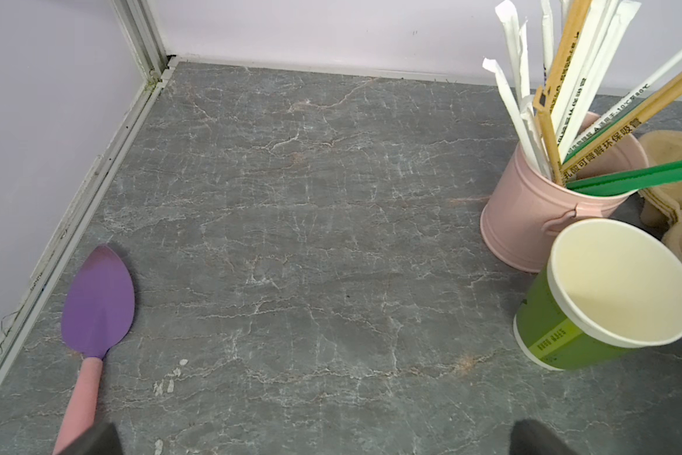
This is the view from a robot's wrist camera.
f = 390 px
Which edge of the photo, right or left, is the green paper cup seen at (608, 303) nearer to? Return JSON.
=> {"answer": "right"}
If the gripper pushed the pink cup seen at (530, 210) sideways away from itself, which way would the pink cup seen at (530, 210) slide, right or left, from the camera's view? Return JSON.
=> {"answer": "right"}
If a divider is placed between the green paper cup seen at (608, 303) and the purple spatula seen at (98, 312), on which side of it in the image does the purple spatula seen at (98, 312) end up, left or right? Return JSON.
=> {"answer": "left"}
If the aim is to nudge the purple spatula seen at (98, 312) so it ends up further from the pink cup seen at (530, 210), should the gripper contact the purple spatula seen at (98, 312) on its left or right side from the camera's perspective? Return JSON.
=> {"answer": "right"}
